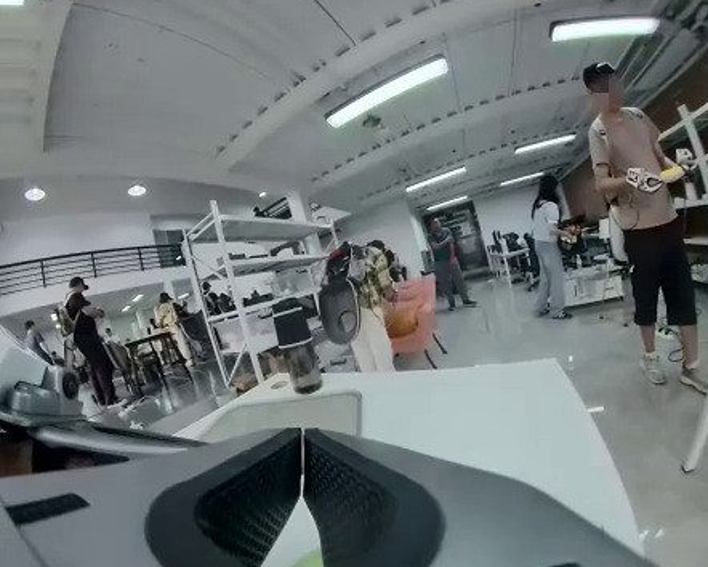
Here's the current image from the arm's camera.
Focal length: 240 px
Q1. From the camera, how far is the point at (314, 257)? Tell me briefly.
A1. About 2.98 meters from the camera.

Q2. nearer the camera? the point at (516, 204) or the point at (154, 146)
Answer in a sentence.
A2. Pretty sure it's the point at (154, 146).

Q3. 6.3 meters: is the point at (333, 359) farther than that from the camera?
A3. no

